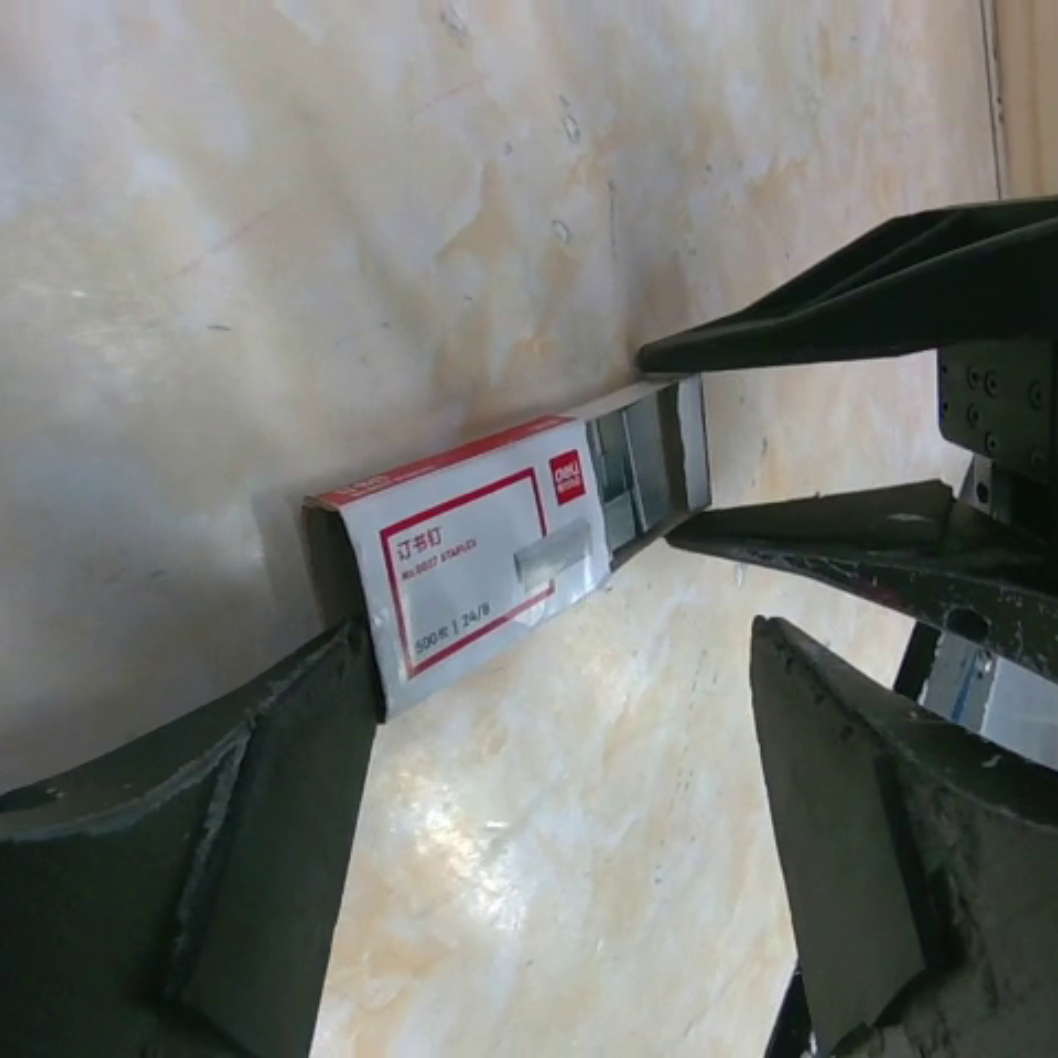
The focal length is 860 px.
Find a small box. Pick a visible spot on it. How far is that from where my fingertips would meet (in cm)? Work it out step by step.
Where the fingertips would meet: pixel (563, 641), depth ~ 14.9 cm
Small box: pixel (466, 545), depth ~ 15.6 cm
Forward = object depth - fingertip depth = 15.6 - 14.9 = 0.7 cm
Right of the fingertips ~ -1.7 cm
Down from the fingertips ~ -1.6 cm
Total distance = sqrt(forward**2 + right**2 + down**2) = sqrt(0.7**2 + (-1.7)**2 + (-1.6)**2) = 2.4 cm
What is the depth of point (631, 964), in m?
0.235
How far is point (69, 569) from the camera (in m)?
0.113
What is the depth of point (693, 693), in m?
0.256
